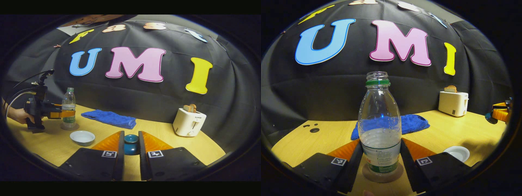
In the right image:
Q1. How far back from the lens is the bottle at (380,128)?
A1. Approximately 8.6cm.

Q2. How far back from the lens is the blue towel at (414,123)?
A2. Approximately 35.4cm.

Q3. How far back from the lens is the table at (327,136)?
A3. Approximately 24.6cm.

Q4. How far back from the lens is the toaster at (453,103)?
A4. Approximately 44.3cm.

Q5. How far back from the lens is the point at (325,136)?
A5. Approximately 24.2cm.

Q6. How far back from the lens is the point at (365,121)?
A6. Approximately 8.7cm.

